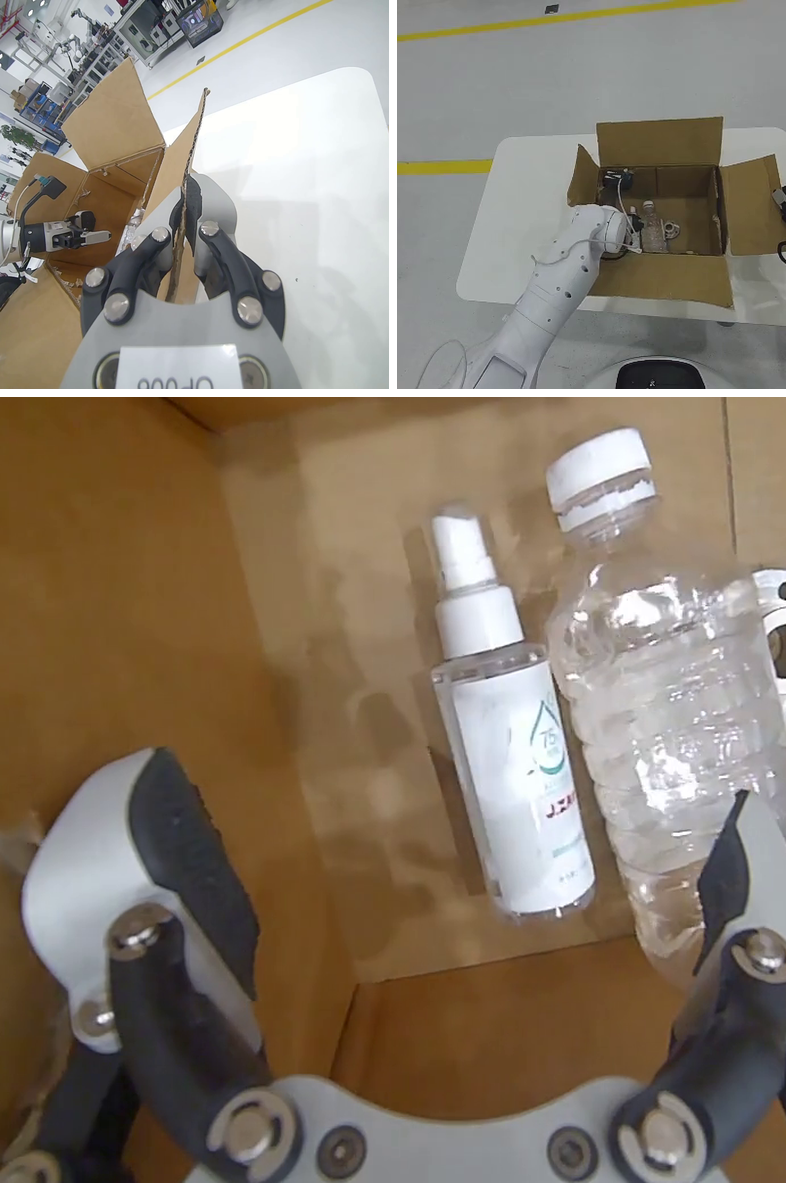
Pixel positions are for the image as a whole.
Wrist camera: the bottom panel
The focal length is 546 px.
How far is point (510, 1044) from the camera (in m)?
0.192
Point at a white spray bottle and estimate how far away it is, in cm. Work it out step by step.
Location: (511, 733)
Opposite edges: (447, 512), (555, 916)
Span in pixels = √((555 − 447)² + (916 − 512)²) = 418 px
Real span ≈ 13.5 cm
Distance = focal length × real span / span in pixels = 546 × 13.5 / 418 = 17.6 cm
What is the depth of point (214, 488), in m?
0.179
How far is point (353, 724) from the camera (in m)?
0.204
